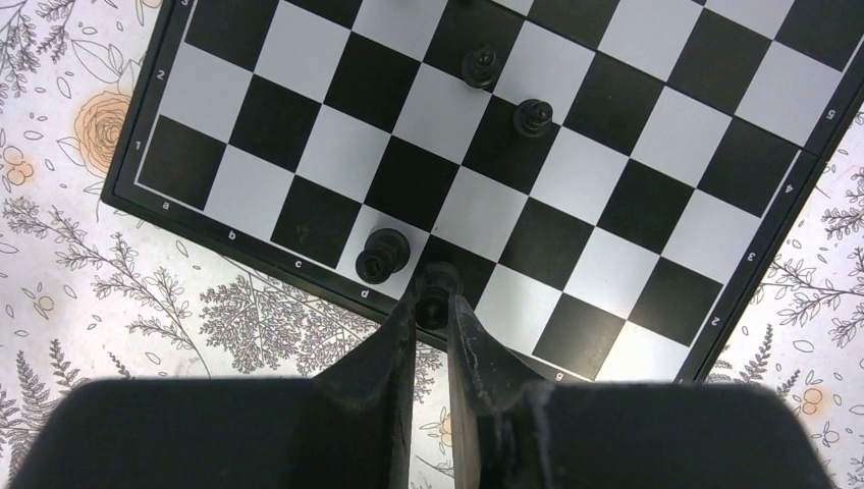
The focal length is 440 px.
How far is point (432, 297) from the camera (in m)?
0.150
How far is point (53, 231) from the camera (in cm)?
21.2
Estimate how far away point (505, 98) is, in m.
0.182
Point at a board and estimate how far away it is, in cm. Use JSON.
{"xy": [313, 137], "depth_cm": 18.6}
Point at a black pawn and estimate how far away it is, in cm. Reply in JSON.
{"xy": [382, 259], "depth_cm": 16.6}
